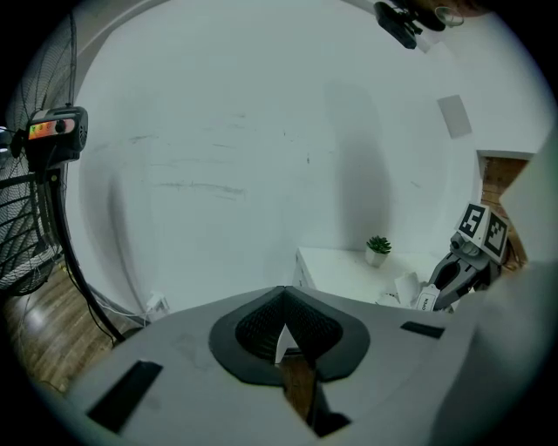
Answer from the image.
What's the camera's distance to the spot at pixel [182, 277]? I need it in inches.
15.0 in
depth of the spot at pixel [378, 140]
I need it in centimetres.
32.4 cm
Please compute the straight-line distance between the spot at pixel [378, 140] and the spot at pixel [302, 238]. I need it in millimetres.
405 mm
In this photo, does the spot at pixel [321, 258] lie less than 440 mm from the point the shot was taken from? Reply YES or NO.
YES
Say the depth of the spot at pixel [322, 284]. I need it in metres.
0.238 m
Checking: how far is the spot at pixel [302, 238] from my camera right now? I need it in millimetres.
383 mm
